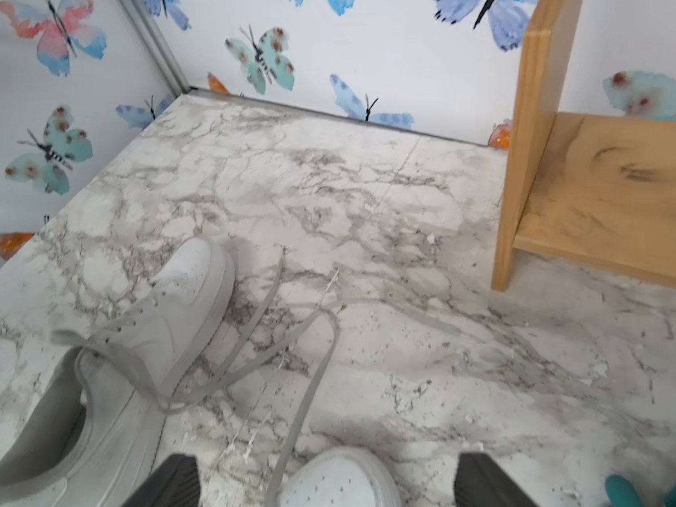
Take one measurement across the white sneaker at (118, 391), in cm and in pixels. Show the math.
Physical span ≈ 10.4 cm
Endpoints: (62, 358), (164, 419)
Span in pixels = √((164 − 62)² + (419 − 358)²) = 119 px
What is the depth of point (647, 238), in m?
0.260
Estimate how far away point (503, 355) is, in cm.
31.7
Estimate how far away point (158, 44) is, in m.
0.720
